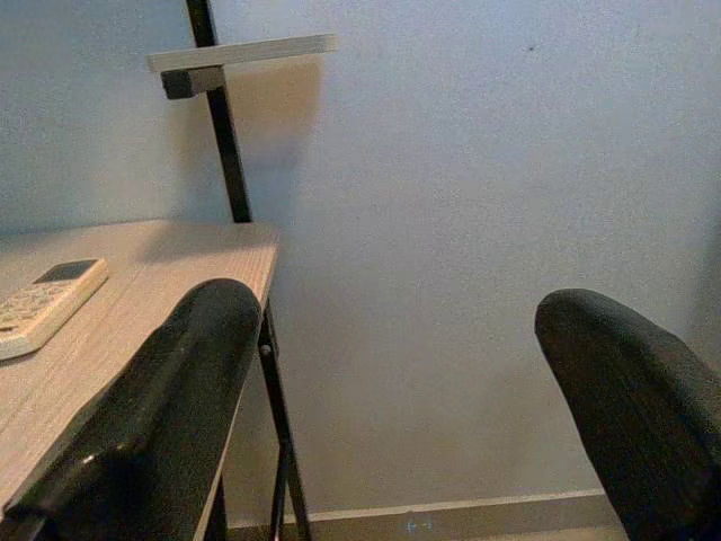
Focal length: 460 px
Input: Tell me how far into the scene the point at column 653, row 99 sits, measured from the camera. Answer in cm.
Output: Its depth is about 53cm.
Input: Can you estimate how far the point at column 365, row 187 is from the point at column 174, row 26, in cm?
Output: Approximately 26cm.
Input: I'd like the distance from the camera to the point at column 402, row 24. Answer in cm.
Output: Looks like 48cm.
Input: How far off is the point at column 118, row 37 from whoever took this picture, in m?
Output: 0.46m from the camera.
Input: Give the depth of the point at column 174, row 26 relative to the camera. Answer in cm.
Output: Around 46cm.
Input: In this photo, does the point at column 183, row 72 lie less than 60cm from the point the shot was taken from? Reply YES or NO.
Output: YES
